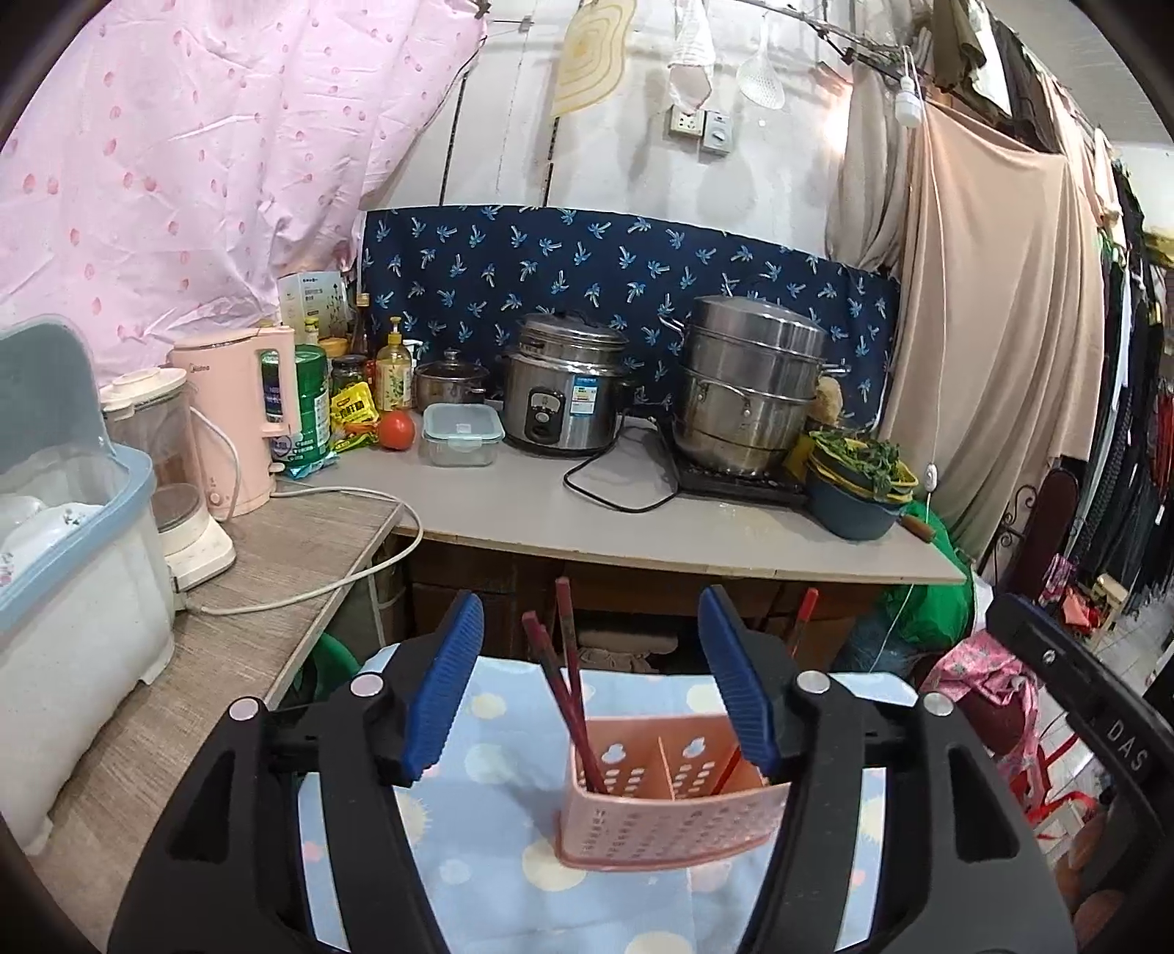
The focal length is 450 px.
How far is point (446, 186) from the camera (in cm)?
99.2
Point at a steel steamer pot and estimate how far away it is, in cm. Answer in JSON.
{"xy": [749, 390], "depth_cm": 74.5}
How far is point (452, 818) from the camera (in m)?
0.278
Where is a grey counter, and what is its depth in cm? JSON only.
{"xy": [588, 507], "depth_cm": 73.3}
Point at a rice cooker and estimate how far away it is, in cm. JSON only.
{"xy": [569, 393], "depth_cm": 83.5}
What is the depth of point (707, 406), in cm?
79.8
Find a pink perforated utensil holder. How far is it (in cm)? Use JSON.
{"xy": [665, 804], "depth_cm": 19.8}
